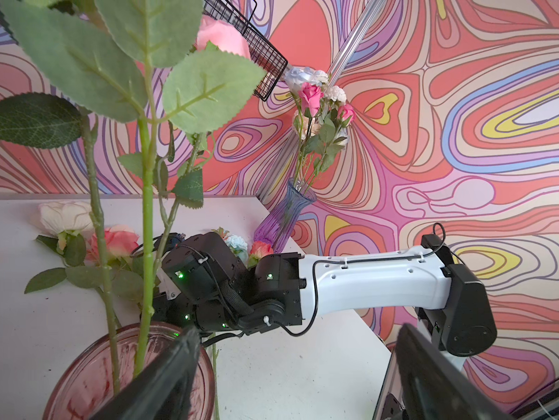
Which way should I jog the tool to line it up with the pink vase at (x=82, y=391), left or right?
Answer:
Pretty sure it's left.
What's the approach-axis offset to the pink vase at (x=82, y=391) from the fingertips?
Answer:
Still 28 mm.
